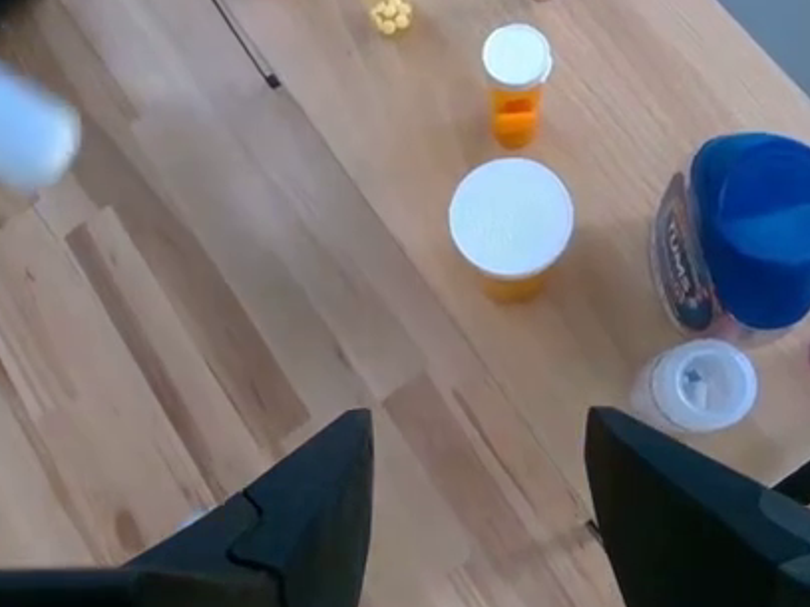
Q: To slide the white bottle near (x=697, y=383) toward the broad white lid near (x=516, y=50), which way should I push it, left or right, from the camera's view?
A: left
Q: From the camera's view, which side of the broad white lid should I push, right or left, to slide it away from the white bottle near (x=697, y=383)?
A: right
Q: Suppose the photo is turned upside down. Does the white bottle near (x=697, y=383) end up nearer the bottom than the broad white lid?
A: no
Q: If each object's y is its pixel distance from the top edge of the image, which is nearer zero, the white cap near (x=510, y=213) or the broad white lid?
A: the broad white lid
